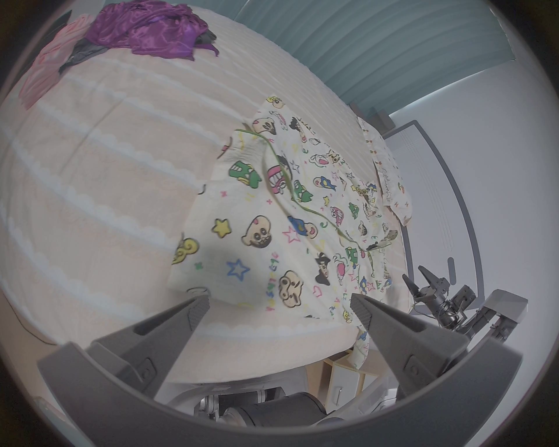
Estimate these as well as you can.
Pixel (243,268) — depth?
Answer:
I'd estimate 16 cm.
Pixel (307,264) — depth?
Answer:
I'd estimate 22 cm.
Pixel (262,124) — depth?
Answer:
I'd estimate 21 cm.
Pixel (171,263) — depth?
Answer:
I'd estimate 12 cm.
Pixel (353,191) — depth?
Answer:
I'd estimate 39 cm.
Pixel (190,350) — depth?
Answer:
I'd estimate 11 cm.
